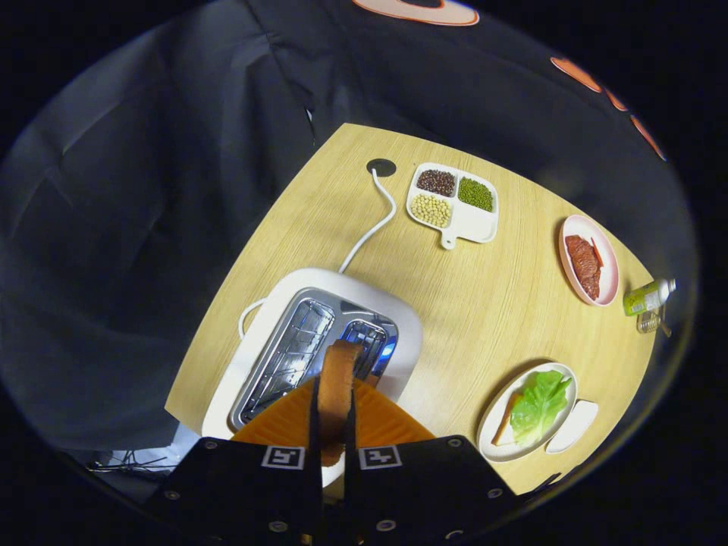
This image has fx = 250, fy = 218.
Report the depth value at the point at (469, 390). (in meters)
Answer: 0.294 meters
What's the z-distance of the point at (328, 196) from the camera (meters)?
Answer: 0.422 meters
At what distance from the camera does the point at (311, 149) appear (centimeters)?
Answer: 77.3 centimeters
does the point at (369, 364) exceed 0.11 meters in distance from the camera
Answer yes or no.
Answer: yes
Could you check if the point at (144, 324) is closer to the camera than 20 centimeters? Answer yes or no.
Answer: no
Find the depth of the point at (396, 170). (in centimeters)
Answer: 44.5 centimeters
